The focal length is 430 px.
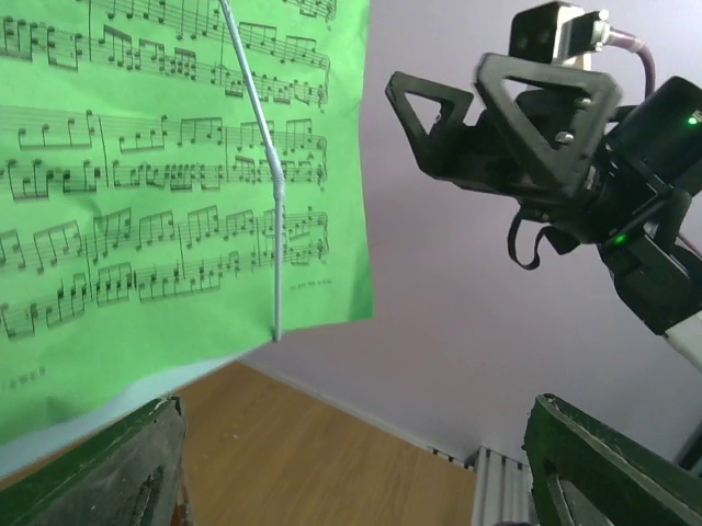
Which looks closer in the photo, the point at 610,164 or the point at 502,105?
the point at 502,105

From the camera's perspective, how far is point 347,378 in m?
0.850

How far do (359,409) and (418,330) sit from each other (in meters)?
0.209

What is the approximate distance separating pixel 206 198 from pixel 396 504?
2.080ft

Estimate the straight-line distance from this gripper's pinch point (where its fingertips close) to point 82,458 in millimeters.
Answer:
52

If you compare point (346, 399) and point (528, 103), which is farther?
point (346, 399)

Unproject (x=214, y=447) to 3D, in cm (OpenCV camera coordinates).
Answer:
(-21.3, 28.5, 67.6)

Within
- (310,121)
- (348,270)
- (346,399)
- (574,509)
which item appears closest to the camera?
(574,509)

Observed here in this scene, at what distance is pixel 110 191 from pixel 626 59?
632 millimetres

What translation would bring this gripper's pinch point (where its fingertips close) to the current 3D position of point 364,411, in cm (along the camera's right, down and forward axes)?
(2.9, 24.7, 74.4)

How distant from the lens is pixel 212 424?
28.10 inches

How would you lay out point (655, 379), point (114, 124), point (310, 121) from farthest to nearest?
1. point (655, 379)
2. point (310, 121)
3. point (114, 124)

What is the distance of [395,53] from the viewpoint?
0.623 meters

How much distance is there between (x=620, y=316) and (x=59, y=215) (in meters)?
0.727

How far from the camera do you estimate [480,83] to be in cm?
22.4

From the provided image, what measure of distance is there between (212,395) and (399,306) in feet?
1.225

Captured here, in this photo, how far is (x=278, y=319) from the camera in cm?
21.8

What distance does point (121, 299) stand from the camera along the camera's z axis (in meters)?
0.168

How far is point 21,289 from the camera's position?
136 mm

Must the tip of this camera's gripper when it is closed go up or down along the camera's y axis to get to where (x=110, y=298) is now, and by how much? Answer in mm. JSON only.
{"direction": "up", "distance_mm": 22}

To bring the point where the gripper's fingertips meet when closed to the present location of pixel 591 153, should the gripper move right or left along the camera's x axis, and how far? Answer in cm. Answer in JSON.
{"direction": "right", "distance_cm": 13.8}

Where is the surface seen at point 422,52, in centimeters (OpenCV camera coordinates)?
(10.5, -30.9, 61.2)

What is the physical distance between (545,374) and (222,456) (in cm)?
54.2

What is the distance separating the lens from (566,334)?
0.685 metres

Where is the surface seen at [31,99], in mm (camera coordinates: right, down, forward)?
(-96, -51, 129)

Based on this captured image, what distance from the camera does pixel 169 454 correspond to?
87mm

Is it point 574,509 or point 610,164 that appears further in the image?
point 610,164
